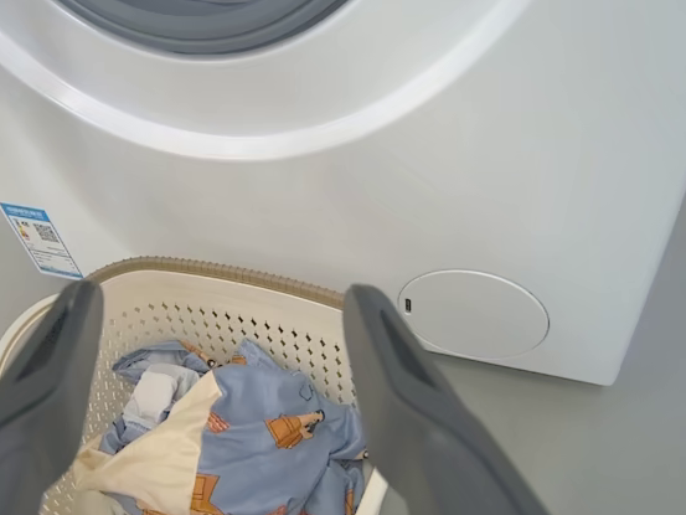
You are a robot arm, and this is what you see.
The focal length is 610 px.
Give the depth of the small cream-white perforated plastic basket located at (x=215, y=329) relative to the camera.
That's 20.4 in.
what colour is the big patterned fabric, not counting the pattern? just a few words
a soft greyish blue
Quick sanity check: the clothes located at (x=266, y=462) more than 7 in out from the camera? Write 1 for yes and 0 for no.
1
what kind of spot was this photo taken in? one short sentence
it looks like a laundry area, right in front of a washing machine.
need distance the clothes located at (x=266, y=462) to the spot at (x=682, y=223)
About 18.3 in apart.
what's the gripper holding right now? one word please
nothing
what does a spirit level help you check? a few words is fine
whether a surface is level or plumb
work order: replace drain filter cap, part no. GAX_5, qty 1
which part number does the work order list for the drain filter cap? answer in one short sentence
the part number listed is GAX_5.
